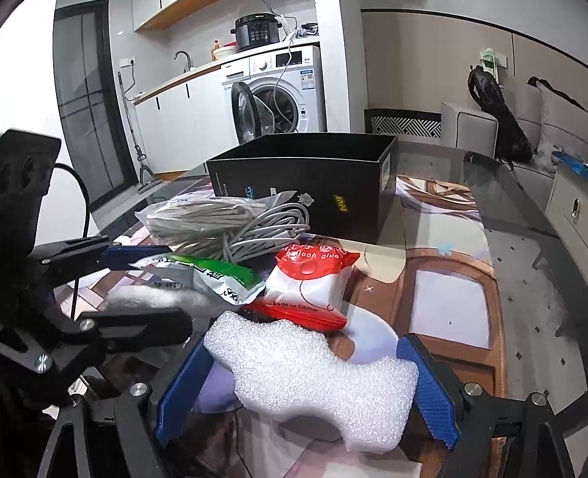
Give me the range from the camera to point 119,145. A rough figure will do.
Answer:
Estimated at 1.86 metres.
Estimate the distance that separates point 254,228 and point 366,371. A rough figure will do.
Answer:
Best guess: 0.14 metres.
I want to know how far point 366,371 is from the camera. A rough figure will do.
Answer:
Maybe 0.08 metres.
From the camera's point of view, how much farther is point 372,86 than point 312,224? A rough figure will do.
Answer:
1.27 metres, approximately.
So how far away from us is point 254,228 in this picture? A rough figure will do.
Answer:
Its depth is about 0.20 metres.
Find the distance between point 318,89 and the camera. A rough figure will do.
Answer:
Around 1.19 metres.
